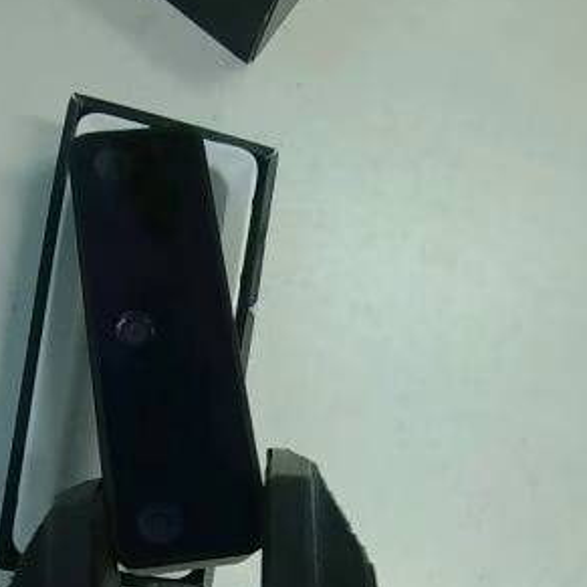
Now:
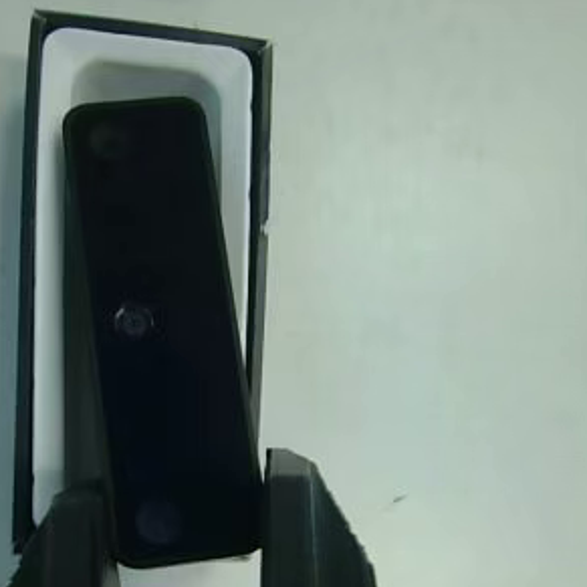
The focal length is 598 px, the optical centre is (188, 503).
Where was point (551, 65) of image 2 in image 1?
[515, 197]
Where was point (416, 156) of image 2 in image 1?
[391, 260]
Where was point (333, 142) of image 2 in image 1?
[322, 239]
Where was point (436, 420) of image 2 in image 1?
[384, 491]
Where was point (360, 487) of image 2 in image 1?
hidden
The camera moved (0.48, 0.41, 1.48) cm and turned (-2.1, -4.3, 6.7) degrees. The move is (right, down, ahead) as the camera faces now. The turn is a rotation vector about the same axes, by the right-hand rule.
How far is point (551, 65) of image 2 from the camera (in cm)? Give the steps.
Match in image 1: (515, 197)
Lens distortion: too large to triangulate
Depth by eye ≈ 15.2 cm
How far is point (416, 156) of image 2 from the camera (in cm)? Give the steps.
Match in image 1: (391, 260)
Lens distortion: small
With the camera's turn undone = (391, 260) rotated by (2.1, 4.3, -6.7) degrees = (413, 201)
Disparity in y = 201 - 156 = 45 px
Pixels from centre = 201 - 503 = -302 px
Depth = (focal length · move down - pixels from centre · move ahead) / disparity = (598 · 0.41 - (-302) · 1.48) / 45 = (245.18 - (-446.96)) / 45 = 692.14 / 45 = 15.4 cm
